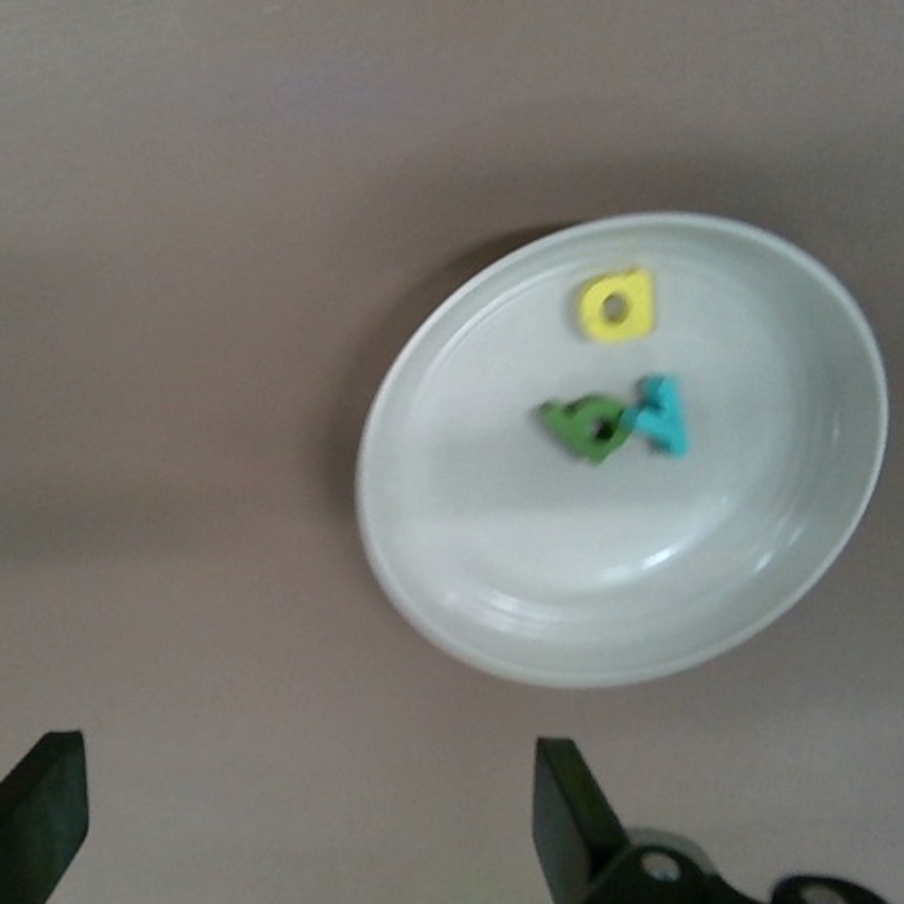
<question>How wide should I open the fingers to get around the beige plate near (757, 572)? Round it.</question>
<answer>To fit around the beige plate near (757, 572), the fingers should spread 0.20 meters.</answer>
